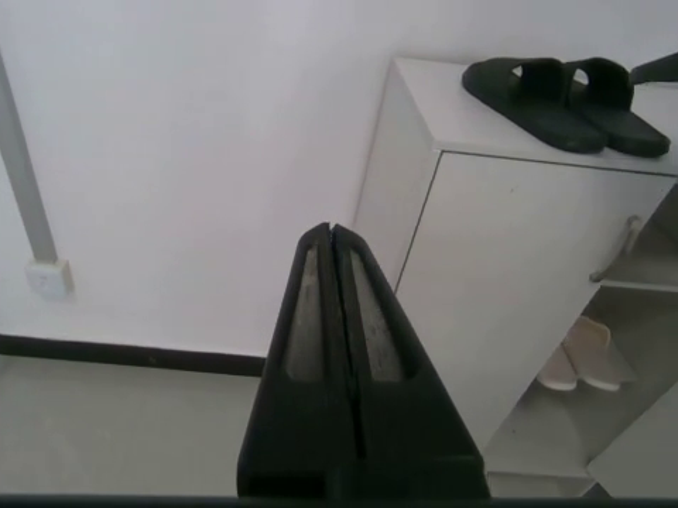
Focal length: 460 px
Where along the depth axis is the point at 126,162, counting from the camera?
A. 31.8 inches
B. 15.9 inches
A. 31.8 inches
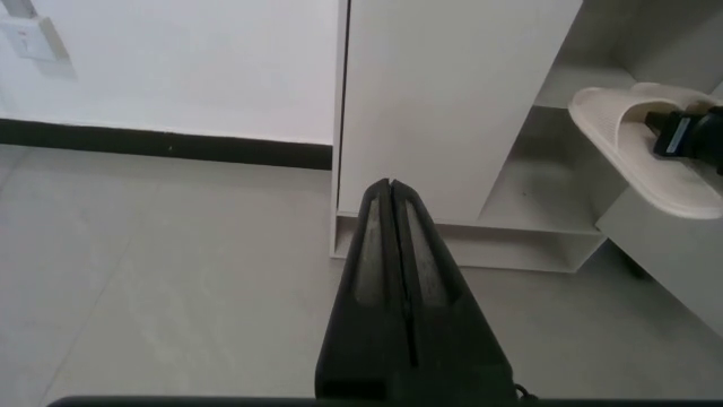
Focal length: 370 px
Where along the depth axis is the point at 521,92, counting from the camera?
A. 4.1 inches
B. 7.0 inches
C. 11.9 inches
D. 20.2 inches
D. 20.2 inches
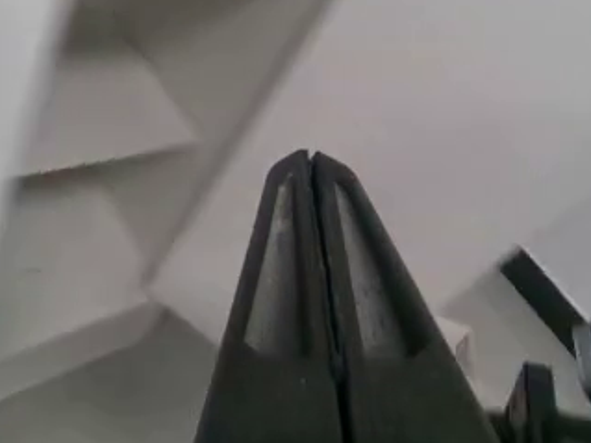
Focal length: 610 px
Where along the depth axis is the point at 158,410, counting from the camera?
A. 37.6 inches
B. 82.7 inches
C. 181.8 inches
A. 37.6 inches
